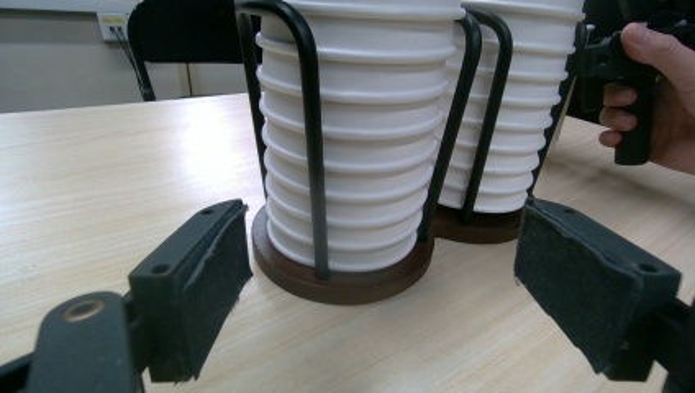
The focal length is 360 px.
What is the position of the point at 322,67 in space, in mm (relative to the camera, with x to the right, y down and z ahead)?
(-9, -47, 129)

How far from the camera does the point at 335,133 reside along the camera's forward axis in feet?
0.457

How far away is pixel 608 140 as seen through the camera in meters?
0.310

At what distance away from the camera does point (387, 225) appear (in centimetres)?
16.8

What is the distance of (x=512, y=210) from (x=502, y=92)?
0.080m

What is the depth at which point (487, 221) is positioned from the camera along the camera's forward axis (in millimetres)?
226

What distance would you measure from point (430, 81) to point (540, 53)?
8.2 centimetres

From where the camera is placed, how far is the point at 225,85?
150.6 centimetres

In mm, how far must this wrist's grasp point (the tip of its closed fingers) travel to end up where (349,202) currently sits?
44

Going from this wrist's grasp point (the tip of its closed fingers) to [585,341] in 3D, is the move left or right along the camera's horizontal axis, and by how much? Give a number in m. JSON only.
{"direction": "right", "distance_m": 0.040}

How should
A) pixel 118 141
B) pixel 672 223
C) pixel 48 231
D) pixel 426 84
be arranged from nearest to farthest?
pixel 426 84
pixel 48 231
pixel 672 223
pixel 118 141

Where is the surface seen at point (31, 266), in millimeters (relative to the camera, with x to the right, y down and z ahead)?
(-162, 36, 181)

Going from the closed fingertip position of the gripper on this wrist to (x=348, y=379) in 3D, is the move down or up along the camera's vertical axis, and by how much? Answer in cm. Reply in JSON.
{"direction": "down", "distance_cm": 6.5}

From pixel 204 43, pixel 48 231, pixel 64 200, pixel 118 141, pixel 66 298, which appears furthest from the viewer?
pixel 204 43

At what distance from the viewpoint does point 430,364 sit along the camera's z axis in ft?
0.488

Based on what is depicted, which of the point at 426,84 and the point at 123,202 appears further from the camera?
the point at 123,202

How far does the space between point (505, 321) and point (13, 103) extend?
160.5cm

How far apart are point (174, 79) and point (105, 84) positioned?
0.762 ft

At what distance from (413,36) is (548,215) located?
7.8 centimetres

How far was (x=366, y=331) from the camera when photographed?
0.530 ft

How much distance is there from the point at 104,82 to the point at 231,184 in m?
1.348

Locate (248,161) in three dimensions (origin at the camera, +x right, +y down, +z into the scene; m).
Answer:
(-0.087, -0.031, 0.309)

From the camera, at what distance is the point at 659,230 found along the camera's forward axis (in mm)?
254

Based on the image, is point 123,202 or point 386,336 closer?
point 386,336

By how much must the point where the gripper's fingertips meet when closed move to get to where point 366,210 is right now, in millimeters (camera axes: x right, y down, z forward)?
(-1, -1, 47)

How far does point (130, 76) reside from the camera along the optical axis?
4.308ft
